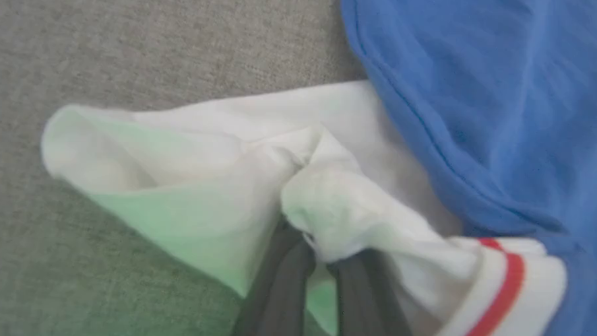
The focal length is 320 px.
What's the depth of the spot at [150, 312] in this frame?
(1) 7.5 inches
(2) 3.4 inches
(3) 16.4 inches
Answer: (2)
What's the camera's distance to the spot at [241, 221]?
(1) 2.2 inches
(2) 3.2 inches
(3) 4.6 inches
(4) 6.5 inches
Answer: (2)
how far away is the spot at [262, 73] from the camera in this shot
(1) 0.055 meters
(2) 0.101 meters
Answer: (2)
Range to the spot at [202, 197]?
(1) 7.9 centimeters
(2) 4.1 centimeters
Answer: (1)
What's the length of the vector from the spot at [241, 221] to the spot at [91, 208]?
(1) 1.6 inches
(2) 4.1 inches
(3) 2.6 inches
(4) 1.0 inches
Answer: (1)
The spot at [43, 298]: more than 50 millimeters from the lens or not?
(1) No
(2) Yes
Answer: (2)
